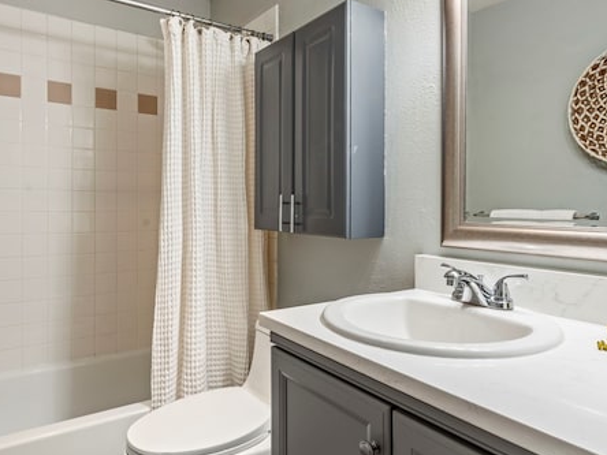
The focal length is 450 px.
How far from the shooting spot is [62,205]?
90.1 inches

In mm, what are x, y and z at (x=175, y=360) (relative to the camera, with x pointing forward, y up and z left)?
(1854, -532, 518)

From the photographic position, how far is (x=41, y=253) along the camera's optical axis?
2.25m

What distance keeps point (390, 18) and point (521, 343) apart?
116cm

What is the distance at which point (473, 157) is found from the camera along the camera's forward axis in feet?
4.26

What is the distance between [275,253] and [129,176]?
0.95m

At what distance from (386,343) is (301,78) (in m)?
1.06

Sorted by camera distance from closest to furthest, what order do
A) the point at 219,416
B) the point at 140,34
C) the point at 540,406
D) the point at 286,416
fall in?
the point at 540,406, the point at 286,416, the point at 219,416, the point at 140,34

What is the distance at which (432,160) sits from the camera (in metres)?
1.41

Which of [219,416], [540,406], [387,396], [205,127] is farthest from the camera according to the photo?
[205,127]

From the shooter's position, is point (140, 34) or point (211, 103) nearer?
point (211, 103)

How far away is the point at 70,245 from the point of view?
232cm

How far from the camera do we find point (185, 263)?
1.88 meters

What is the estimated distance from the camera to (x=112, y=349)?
2.48m

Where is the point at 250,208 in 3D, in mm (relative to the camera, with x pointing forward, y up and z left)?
(2102, 91, 246)

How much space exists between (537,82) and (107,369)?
234cm

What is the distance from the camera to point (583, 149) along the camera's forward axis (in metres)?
1.07

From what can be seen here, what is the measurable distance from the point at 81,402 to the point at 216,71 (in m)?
1.78

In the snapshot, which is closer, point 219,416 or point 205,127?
point 219,416

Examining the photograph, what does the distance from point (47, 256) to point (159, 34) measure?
1.36 meters

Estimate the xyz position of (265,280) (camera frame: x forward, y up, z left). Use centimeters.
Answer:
(219, -25, 18)

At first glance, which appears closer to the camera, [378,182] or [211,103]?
[378,182]

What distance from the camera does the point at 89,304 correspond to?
239 centimetres
